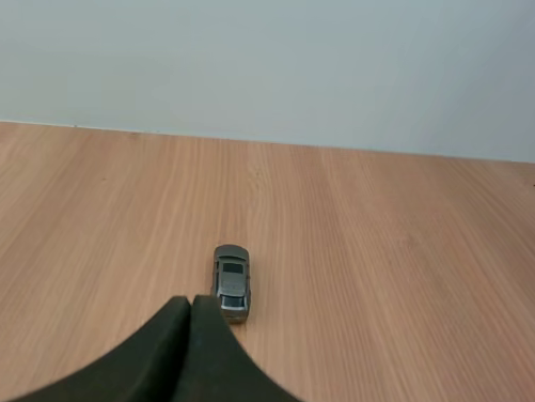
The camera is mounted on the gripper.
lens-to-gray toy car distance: 28 cm
